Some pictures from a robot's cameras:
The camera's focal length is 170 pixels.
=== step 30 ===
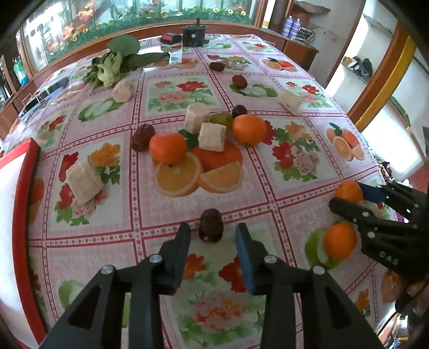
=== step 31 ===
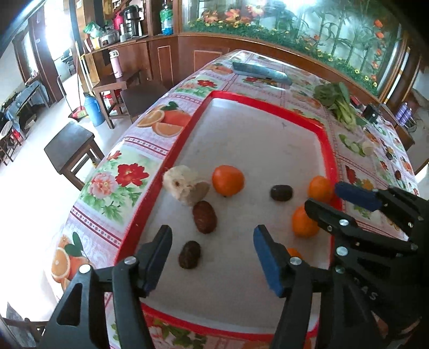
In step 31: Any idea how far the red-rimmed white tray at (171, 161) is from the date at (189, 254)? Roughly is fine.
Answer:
Straight line: 10 centimetres.
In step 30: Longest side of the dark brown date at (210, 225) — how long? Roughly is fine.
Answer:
Around 3 centimetres long.
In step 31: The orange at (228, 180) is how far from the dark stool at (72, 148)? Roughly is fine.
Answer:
I get 81 centimetres.
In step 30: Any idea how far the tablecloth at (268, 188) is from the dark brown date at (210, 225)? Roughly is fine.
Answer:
Around 7 centimetres, point to point.
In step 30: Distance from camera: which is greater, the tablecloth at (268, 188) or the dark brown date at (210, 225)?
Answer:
the tablecloth
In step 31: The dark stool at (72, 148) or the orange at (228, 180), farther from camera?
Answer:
the dark stool
